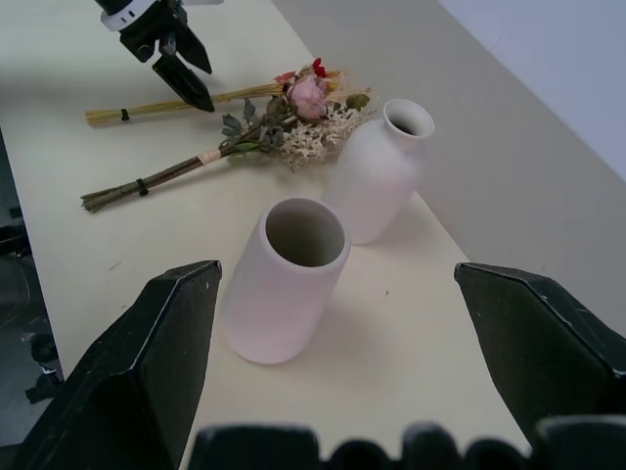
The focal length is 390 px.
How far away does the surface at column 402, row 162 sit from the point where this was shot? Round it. The surface at column 402, row 162 sits about 34 cm away.
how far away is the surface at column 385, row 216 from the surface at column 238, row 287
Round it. 18 cm
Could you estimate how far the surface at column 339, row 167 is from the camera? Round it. It's 37 cm away.
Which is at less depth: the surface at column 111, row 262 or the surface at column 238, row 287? Looks like the surface at column 238, row 287.
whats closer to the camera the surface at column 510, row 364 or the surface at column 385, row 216 Closer: the surface at column 510, row 364
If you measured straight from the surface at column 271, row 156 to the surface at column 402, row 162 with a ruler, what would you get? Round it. Roughly 17 cm.
